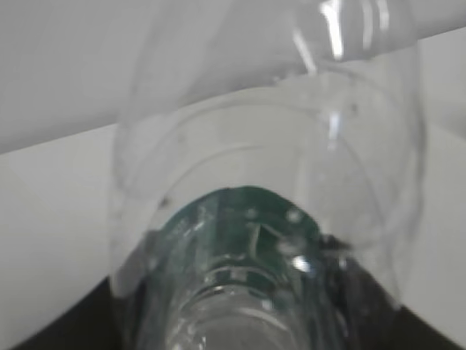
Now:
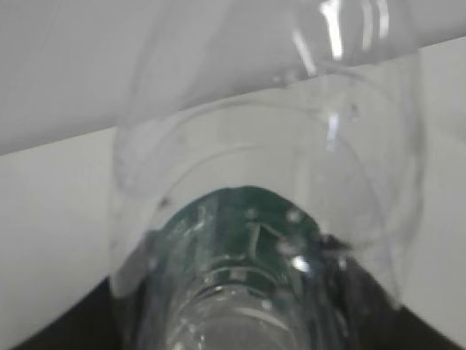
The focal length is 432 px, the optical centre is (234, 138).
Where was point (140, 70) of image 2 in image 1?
[136, 67]
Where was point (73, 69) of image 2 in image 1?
[69, 67]
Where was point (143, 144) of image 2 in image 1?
[140, 141]
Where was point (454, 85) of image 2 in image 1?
[448, 79]
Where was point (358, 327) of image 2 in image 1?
on the gripper
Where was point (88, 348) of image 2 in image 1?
on the gripper
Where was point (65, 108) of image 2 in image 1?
[61, 107]
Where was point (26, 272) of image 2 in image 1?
[27, 274]
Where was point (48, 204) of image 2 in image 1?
[46, 205]
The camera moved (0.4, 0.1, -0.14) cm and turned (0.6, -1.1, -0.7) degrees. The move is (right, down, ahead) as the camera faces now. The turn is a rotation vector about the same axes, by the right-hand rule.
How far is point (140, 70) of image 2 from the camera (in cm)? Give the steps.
In image 1: (136, 67)
Lens distortion: small
Without the rotation = (136, 67) rotated by (-0.6, 1.1, 0.7) degrees = (146, 71)
Parallax in x = 146 - 140 = 6 px, too small to triangulate
Estimated depth: about 29.4 cm
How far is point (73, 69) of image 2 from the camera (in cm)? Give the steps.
In image 1: (69, 67)
Lens distortion: small
Without the rotation = (69, 67) rotated by (-0.6, 1.1, 0.7) degrees = (80, 70)
Parallax in x = 80 - 73 = 7 px, too small to triangulate
Estimated depth: about 25.6 cm
